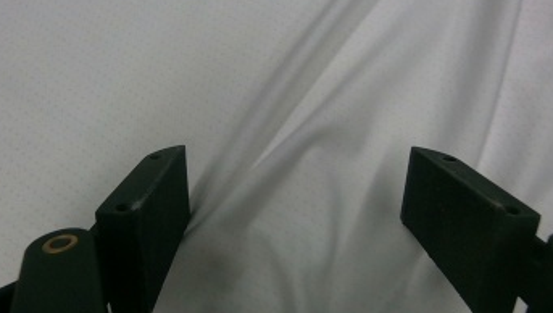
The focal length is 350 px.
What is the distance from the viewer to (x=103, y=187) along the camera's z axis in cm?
14.3

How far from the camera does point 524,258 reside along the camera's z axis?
76mm

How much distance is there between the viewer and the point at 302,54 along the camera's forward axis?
162 millimetres

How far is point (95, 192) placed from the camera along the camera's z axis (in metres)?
0.144

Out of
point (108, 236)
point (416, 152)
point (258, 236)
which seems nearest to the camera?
point (108, 236)

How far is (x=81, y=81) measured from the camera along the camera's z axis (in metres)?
0.155

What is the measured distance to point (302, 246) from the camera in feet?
0.481

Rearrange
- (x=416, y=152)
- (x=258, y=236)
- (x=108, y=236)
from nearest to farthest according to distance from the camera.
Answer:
(x=108, y=236), (x=416, y=152), (x=258, y=236)

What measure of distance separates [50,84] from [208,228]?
0.097 meters

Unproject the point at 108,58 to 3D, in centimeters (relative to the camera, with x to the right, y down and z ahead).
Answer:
(-7.8, -4.5, 15.9)

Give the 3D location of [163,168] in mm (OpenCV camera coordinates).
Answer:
(-29, 3, 89)

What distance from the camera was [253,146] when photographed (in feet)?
0.504

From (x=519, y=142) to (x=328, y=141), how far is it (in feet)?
0.296

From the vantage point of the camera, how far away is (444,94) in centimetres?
16.8

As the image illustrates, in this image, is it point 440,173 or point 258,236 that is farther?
point 258,236

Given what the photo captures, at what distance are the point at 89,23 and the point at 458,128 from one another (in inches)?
7.17

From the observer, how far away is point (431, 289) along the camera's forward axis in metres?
0.147

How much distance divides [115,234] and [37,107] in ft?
0.374

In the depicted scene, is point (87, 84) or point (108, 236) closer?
point (108, 236)

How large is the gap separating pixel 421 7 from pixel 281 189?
11.5 centimetres

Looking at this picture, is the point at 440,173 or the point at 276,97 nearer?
the point at 440,173

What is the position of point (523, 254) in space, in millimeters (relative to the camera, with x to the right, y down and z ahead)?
(52, 21, 76)
